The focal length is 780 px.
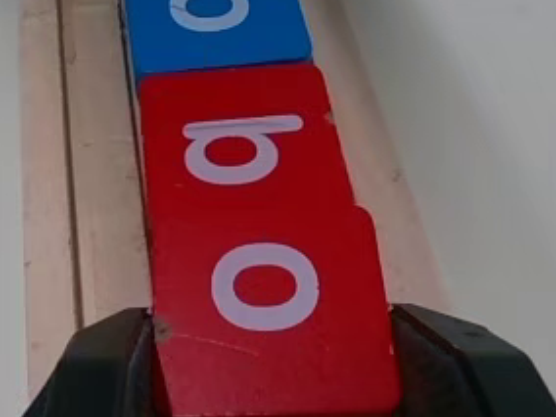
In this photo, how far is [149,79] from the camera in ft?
0.425

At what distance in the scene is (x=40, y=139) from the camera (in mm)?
131

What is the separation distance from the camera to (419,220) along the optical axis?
0.127m

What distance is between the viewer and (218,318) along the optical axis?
0.094 meters

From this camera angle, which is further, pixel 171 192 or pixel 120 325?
pixel 171 192

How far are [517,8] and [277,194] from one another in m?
0.081

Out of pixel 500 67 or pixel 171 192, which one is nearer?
pixel 171 192

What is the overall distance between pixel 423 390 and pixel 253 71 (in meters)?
0.064

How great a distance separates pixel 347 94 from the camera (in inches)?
5.48

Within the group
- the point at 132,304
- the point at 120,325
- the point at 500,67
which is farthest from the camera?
the point at 500,67

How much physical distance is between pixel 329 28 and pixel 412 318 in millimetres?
71

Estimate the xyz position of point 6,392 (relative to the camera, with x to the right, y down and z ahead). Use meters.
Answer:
(-0.040, 0.027, 0.110)

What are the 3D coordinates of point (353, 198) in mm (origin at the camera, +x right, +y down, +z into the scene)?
(11, -1, 118)

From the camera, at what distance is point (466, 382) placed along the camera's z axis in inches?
3.03

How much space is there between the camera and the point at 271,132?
124mm

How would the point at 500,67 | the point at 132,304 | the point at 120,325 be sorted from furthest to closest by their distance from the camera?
the point at 500,67
the point at 132,304
the point at 120,325

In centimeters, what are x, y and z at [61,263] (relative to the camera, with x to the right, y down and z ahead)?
(-3.4, 0.9, 11.8)

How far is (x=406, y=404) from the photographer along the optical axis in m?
0.094

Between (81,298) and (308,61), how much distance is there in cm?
5.5

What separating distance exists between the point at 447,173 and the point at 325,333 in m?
0.056

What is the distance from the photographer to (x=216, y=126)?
0.124 meters

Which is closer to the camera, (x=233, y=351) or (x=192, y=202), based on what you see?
(x=233, y=351)
